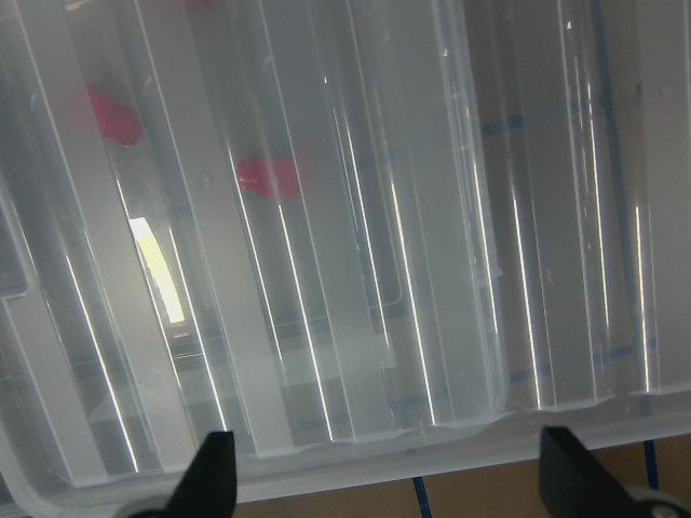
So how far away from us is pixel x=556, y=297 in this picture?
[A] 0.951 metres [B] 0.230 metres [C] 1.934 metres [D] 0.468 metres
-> [D] 0.468 metres
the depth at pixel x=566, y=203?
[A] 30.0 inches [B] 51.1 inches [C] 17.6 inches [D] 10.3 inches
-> [C] 17.6 inches
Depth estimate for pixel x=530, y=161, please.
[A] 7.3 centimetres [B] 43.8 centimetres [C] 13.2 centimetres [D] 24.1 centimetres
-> [B] 43.8 centimetres
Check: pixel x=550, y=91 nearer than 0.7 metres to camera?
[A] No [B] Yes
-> [B] Yes
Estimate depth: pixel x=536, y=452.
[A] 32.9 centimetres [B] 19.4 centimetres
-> [A] 32.9 centimetres
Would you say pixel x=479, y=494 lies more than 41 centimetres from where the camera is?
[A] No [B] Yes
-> [B] Yes
